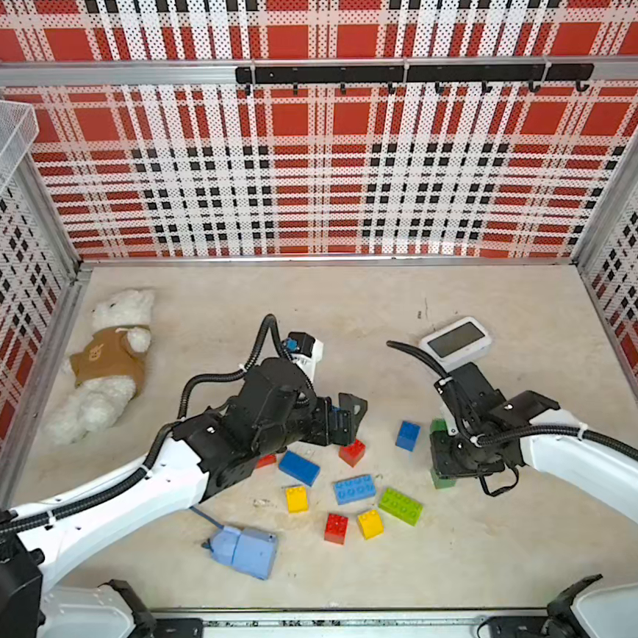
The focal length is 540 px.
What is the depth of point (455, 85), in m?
0.96
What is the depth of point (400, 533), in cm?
85.6
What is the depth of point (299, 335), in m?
0.72
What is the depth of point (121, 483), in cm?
50.1
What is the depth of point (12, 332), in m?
1.05
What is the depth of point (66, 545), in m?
0.44
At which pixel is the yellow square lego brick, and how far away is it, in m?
(297, 498), 0.867 m
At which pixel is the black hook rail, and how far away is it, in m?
(533, 76), 0.913 m
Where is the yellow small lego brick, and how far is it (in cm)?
(370, 522), 84.8 cm
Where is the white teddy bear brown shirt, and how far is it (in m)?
(106, 374), 0.948 m
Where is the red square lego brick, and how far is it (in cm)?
(337, 528), 81.9 cm
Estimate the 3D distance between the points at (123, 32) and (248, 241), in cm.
50.9
